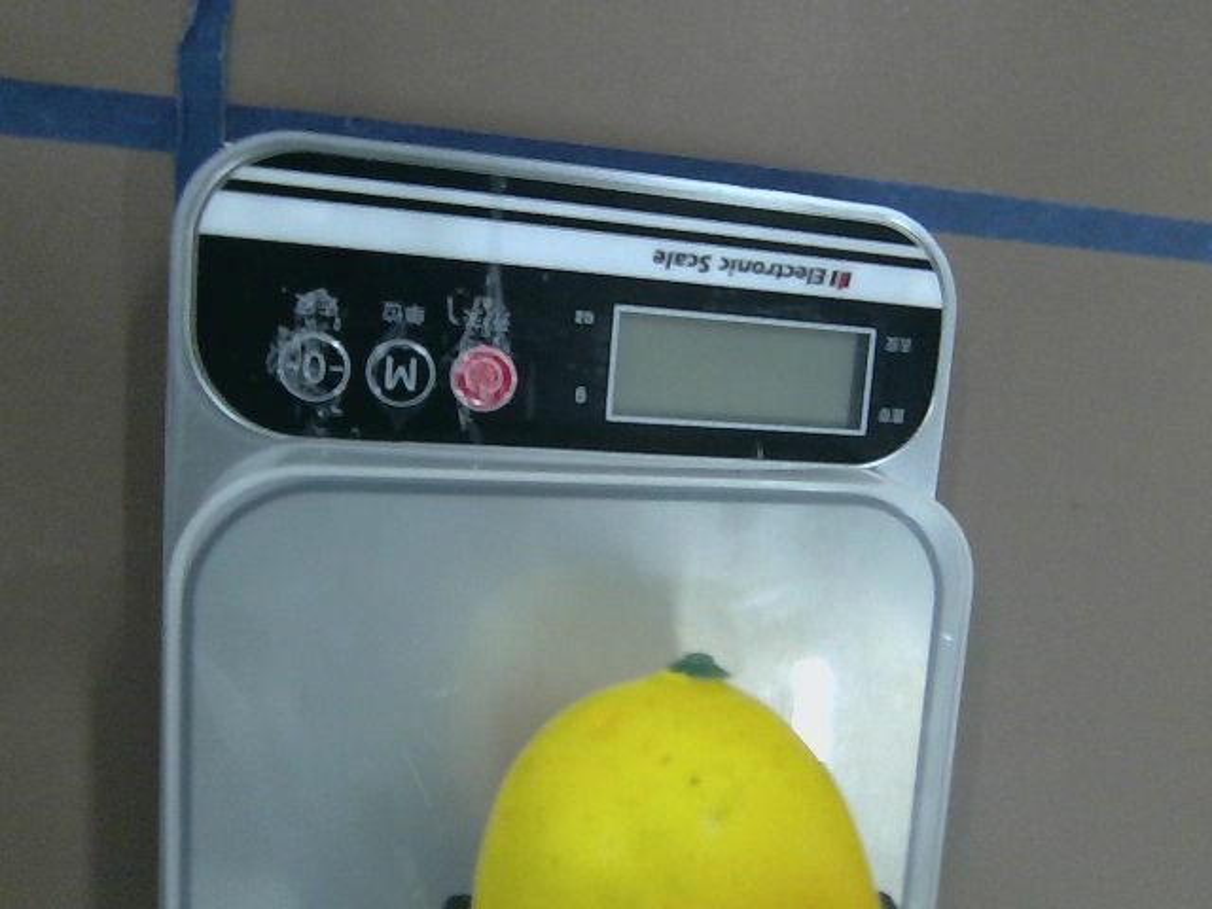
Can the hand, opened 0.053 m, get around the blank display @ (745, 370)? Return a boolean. True
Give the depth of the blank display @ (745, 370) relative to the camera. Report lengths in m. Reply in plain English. The distance from the camera to the blank display @ (745, 370) is 0.182 m.
